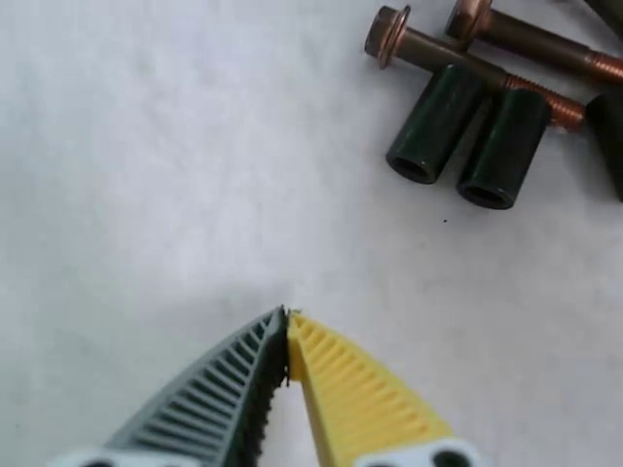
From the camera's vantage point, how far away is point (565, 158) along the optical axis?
145mm

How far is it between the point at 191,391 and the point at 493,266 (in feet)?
0.32

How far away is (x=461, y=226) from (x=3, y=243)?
15.3 cm

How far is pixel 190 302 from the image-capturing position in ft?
0.47

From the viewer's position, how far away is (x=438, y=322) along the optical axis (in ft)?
0.45

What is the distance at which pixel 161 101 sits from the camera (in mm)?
156

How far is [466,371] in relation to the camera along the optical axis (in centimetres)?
13.4

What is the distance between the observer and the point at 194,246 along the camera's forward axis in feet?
0.48

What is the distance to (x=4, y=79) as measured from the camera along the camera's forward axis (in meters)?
0.16

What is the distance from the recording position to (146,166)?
5.97 inches

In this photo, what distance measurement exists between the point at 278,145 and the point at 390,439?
3.93 inches

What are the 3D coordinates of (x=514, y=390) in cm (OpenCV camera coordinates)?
(6.0, 4.7, 13.2)

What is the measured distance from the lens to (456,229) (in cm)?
14.2

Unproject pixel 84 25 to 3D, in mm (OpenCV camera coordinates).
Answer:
(-85, -78, 164)

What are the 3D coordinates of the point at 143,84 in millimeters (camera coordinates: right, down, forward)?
(-61, -54, 158)

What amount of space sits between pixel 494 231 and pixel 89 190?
13.6 cm

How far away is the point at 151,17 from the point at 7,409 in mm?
143

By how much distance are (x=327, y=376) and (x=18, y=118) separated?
14.3cm
